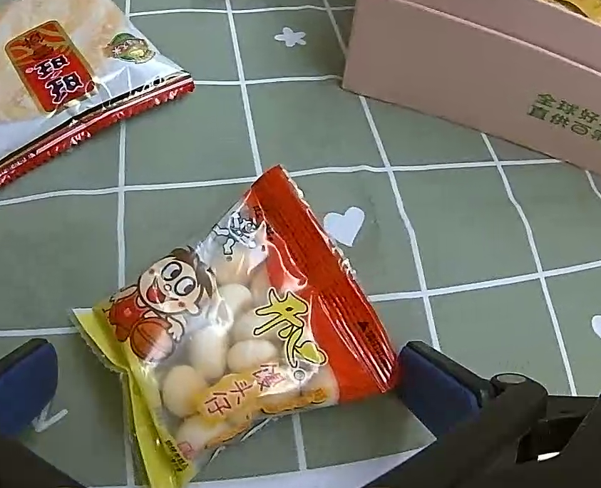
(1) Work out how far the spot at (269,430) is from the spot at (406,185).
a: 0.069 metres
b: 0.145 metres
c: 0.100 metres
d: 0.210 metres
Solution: c: 0.100 metres
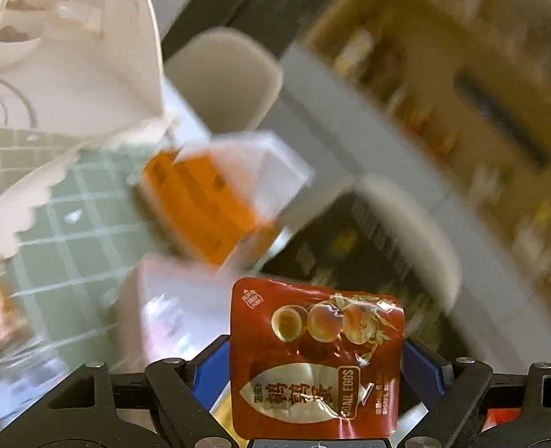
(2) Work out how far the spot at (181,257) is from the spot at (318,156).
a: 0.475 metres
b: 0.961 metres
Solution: b: 0.961 metres
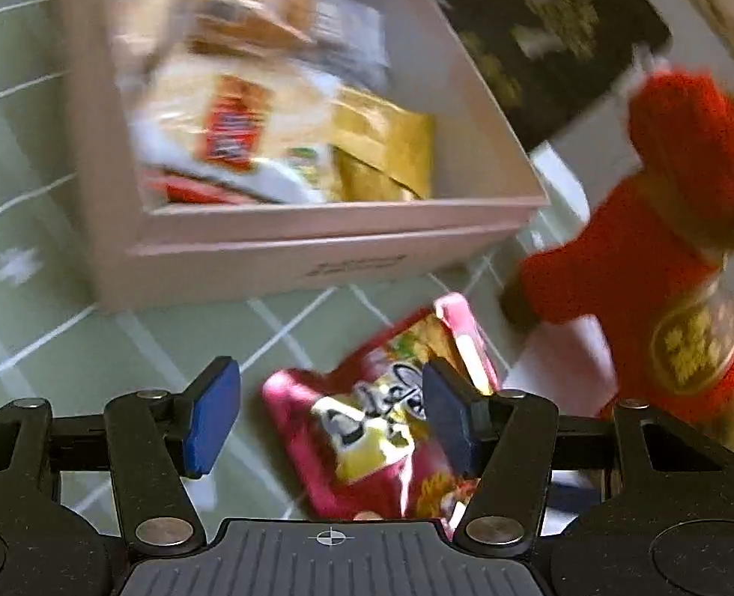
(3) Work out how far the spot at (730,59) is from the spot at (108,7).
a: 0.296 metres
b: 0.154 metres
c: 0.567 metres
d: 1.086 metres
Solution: d: 1.086 metres
